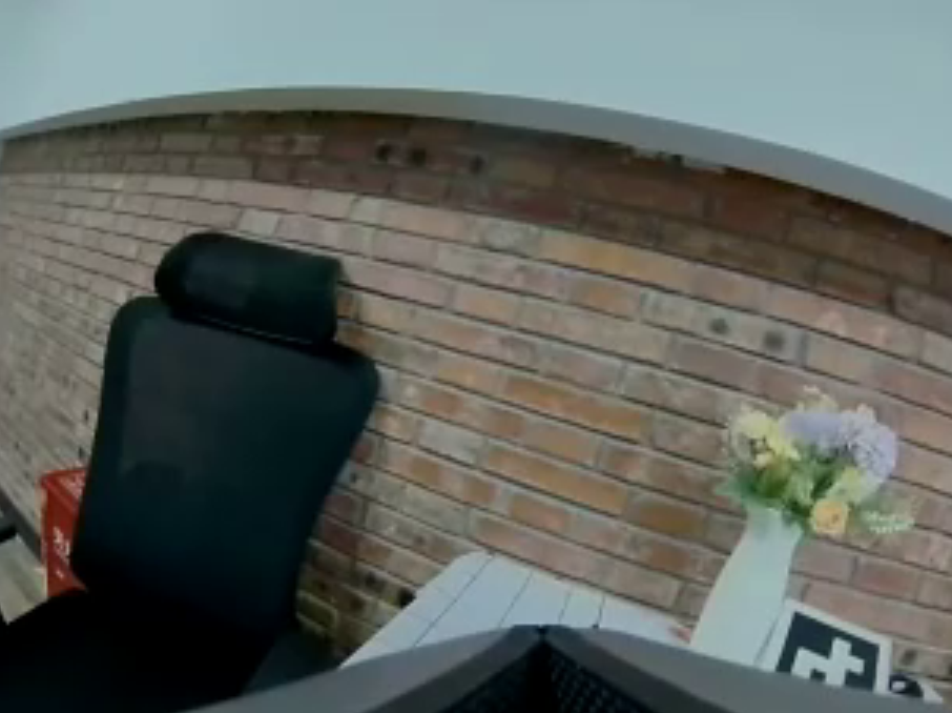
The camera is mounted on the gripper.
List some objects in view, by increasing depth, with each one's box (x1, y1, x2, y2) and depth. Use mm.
1. artificial flower bouquet: [719, 391, 911, 539], 472 mm
2. white vase: [690, 508, 804, 666], 540 mm

